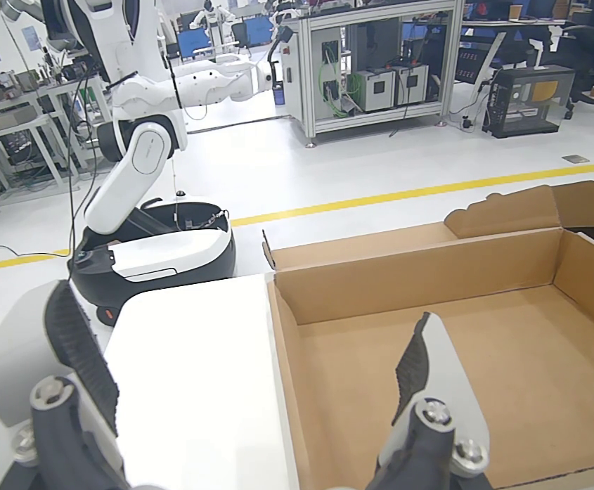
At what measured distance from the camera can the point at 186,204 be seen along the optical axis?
161.5 cm

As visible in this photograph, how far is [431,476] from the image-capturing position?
0.228ft

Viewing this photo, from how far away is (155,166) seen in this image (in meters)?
1.245

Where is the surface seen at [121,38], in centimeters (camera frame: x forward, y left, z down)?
(93.9, 48.5, -57.8)

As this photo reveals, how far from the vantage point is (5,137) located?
10.654ft

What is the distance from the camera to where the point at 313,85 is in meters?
2.965

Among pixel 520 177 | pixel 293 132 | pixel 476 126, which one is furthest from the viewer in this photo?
pixel 293 132

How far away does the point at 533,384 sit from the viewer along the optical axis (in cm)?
29.6

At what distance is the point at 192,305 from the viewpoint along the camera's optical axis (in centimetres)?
41.8

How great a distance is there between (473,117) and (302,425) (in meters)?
3.486

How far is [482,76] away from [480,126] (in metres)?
0.370

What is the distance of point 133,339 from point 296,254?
1.035 feet

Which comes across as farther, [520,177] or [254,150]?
[254,150]

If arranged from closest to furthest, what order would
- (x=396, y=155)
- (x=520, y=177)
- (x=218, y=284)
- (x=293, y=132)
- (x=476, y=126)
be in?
(x=218, y=284) → (x=520, y=177) → (x=396, y=155) → (x=476, y=126) → (x=293, y=132)

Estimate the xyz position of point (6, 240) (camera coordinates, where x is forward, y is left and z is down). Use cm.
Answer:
(227.1, 221.6, -7.4)

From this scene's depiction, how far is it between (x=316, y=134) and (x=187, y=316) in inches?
123.59

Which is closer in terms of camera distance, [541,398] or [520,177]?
[541,398]

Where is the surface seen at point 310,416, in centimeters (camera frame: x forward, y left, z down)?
(23.8, -1.1, 12.6)

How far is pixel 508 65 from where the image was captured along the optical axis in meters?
3.165

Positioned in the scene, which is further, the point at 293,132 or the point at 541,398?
the point at 293,132

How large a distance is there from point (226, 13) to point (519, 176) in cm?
419.3

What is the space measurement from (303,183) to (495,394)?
2.278 metres

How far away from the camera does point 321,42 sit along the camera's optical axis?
2849 mm
